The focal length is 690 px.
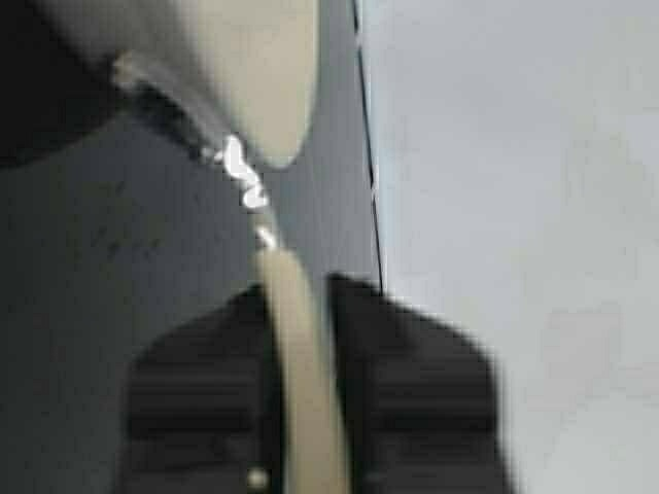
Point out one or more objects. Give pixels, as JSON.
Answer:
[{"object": "handle", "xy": [300, 360]}]

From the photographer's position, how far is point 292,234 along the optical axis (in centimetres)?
38.8
